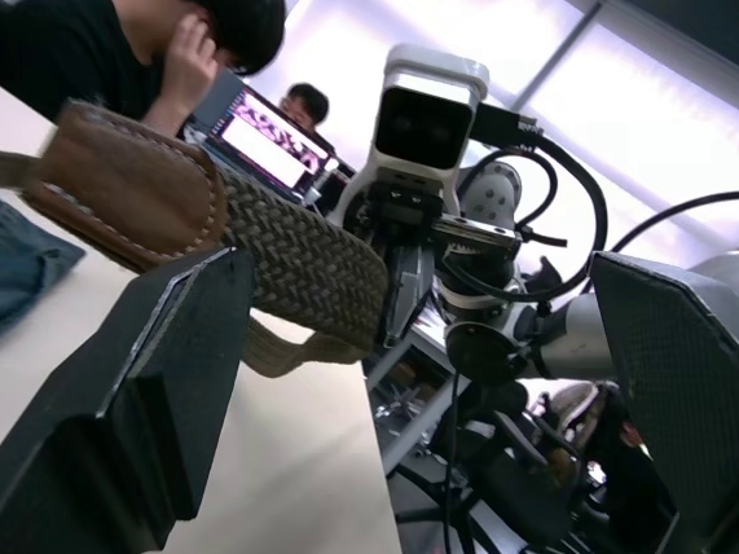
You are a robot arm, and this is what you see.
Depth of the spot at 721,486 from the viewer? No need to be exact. 7 cm
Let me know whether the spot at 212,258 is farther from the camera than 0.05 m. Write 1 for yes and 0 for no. 1
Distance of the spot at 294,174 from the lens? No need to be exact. 167 cm
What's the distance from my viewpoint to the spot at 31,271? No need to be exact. 33 cm
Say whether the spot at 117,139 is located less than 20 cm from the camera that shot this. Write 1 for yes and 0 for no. 1
